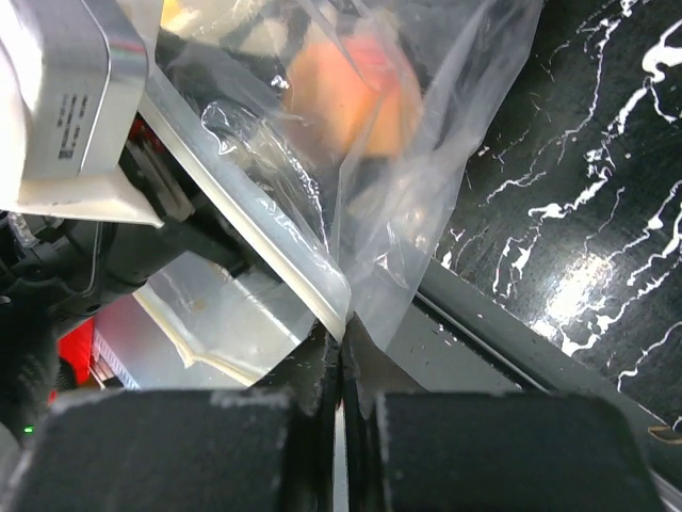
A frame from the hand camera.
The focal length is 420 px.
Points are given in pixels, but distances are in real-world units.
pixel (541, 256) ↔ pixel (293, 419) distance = 284 millimeters
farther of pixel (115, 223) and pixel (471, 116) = pixel (471, 116)
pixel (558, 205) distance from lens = 274 millimeters
